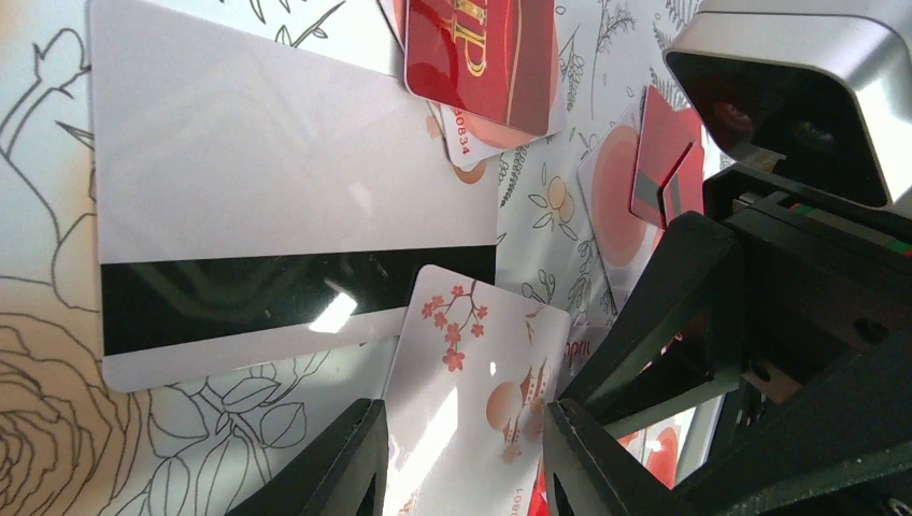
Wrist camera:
### Is the red VIP card @ [476, 40] within a 6 cm straight-line reach from the fingertips of the gripper? True or false?
false

### Relative to the white VIP card @ [480, 354], is the red VIP card @ [476, 40] up or down in the image?
up

### Assess: does a 1.2 cm forward motion of the gripper take the fingertips past the white VIP card @ [480, 354]? True or false?
false

